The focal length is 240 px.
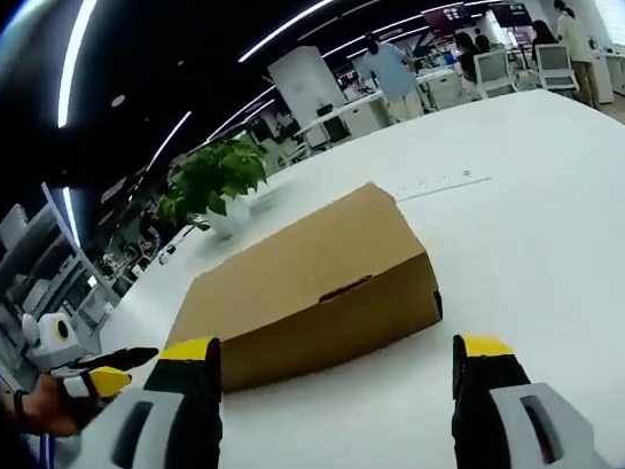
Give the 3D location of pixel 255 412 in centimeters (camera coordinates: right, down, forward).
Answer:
(-6.8, 19.3, 20.7)

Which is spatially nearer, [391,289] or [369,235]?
[391,289]

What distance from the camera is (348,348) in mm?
195

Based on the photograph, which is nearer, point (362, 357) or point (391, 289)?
point (391, 289)

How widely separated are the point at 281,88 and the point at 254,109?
89.1 cm

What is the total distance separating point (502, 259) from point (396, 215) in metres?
0.13

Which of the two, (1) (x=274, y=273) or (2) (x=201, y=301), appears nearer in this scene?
(1) (x=274, y=273)

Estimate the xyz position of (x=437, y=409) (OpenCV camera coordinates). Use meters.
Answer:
(0.090, 0.134, 0.128)

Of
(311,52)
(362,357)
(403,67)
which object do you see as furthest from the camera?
(311,52)

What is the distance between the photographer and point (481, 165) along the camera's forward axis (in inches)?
13.32

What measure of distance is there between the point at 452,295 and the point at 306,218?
0.609ft

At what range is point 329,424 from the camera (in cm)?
16.3

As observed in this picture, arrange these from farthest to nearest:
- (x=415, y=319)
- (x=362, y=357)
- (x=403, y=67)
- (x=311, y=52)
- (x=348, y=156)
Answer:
1. (x=311, y=52)
2. (x=403, y=67)
3. (x=348, y=156)
4. (x=362, y=357)
5. (x=415, y=319)

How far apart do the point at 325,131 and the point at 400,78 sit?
2252mm

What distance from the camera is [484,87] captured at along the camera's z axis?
4.905 ft

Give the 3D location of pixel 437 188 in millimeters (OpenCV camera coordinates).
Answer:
(205, -77, 357)

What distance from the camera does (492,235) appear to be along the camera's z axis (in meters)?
0.22

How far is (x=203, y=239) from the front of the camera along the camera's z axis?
96.2 centimetres

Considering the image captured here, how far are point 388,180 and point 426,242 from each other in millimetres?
229

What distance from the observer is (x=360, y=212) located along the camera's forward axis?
0.23m

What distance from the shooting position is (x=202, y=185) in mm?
612

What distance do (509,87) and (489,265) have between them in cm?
249.9

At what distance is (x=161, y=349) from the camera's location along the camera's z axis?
42.1 cm
